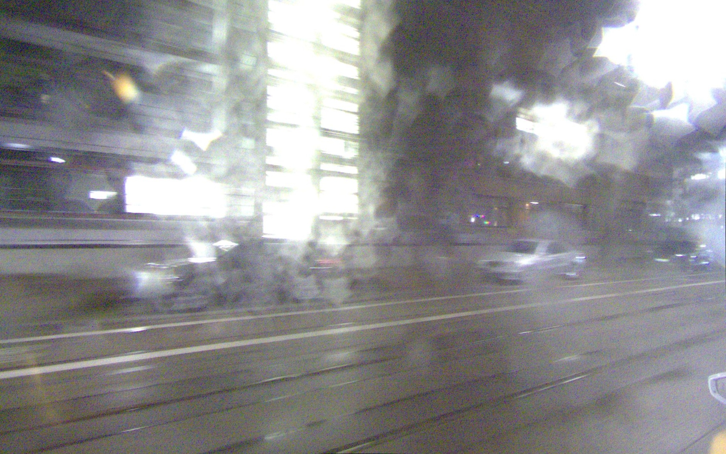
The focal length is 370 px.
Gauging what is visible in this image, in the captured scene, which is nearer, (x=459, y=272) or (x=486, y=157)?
(x=459, y=272)

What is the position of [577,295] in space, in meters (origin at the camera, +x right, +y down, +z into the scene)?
(5.48, 1.62, 9.63)

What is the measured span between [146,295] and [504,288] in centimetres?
898

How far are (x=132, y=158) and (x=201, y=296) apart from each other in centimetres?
1422

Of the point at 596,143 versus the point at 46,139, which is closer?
the point at 596,143

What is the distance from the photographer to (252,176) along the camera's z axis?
658 inches

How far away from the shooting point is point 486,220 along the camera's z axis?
104 feet

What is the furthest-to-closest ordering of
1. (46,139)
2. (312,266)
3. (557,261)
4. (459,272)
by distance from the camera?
(46,139) > (557,261) > (459,272) > (312,266)

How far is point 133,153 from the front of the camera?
18163 millimetres

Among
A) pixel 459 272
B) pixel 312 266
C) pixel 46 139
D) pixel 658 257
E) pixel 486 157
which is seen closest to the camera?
pixel 312 266

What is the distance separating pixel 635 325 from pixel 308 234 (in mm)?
15177

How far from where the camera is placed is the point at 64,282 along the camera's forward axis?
262 inches

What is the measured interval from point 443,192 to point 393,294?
12148 millimetres

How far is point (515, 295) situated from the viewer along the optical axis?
9.54m

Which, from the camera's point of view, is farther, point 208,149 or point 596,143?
point 208,149

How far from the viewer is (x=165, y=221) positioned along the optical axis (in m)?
18.9

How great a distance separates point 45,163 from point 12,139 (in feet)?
5.93

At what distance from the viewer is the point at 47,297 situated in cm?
635

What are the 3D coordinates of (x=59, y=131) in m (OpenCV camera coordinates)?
(-13.77, -4.24, 16.73)

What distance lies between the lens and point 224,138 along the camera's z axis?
53.7 ft

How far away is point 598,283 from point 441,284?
5938 mm

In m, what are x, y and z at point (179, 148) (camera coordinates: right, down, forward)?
(-9.63, -4.02, 19.19)

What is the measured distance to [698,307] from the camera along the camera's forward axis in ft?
26.4
